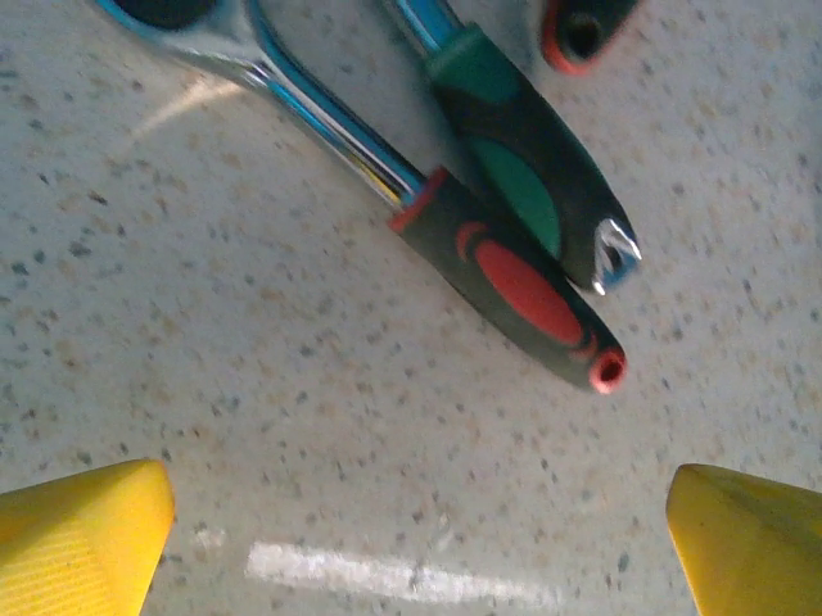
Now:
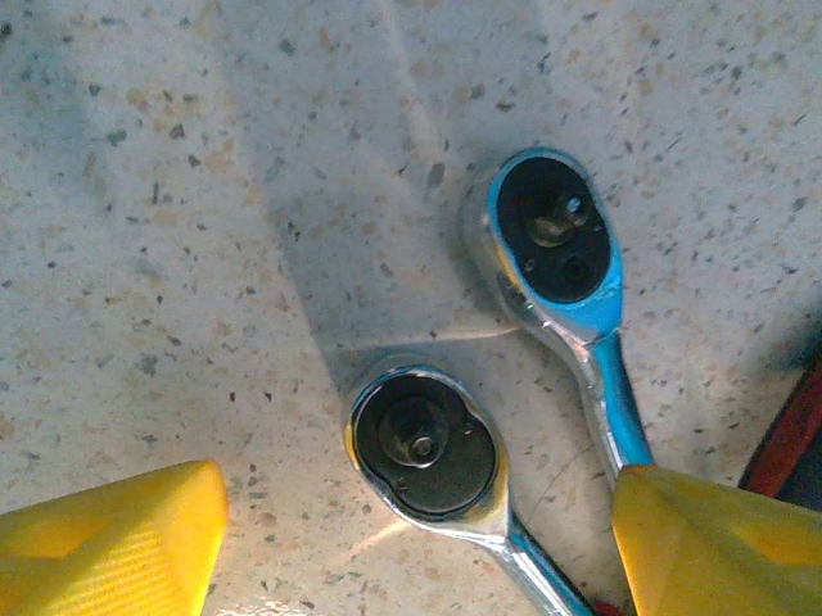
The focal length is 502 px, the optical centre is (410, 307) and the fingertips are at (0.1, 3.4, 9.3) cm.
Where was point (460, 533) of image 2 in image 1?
[210, 51]
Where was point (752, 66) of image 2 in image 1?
out of view
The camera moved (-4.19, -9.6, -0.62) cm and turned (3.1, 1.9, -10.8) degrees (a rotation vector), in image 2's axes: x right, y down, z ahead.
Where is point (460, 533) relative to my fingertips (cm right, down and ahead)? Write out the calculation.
In image 1: (210, 51)
Lens distortion: small
Corrected for the turn = (210, 51) rotated by (-3.1, -1.9, 10.8) degrees = (245, 48)
Disparity in y = 48 - 533 = -485 px
Pixels from centre = 48 - 307 = -259 px
Depth = (focal length × move down - pixels from centre × move ahead) / disparity = (502 × (-9.6) - (-259) × (-0.62)) / (-485) = (-4819.2 - 160.58) / (-485) = -4979.78 / (-485) = 10.3 cm
Right of the camera = (x - centre x) × depth / focal length = (460 - 410) × 10.3 / 502 = 1.0 cm
Down from the camera = (y - centre y) × depth / focal length = (533 - 307) × 10.3 / 502 = 4.6 cm
From the fingertips = (right, down, depth) - fingertips = (1.0, 4.6, 10.3) - (0.1, 3.4, 9.3) = (0.9, 1.2, 1.0) cm
Would closing now pinch that exact spot? maybe
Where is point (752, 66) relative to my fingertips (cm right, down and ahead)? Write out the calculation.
In image 1: out of view, so can't triangulate
Depth by eye ≈ 11.8 cm
Right of the camera = (x - centre x) × depth / focal length = (752 - 410) × 11.8 / 502 = 8.0 cm
Down from the camera = (y - centre y) × depth / focal length = (66 - 307) × 11.8 / 502 = -5.7 cm
From the fingertips = (right, down, depth) - fingertips = (8.0, -5.7, 11.8) - (0.1, 3.4, 9.3) = (7.9, -9.1, 2.5) cm
Would closing now pinch that exact spot? no
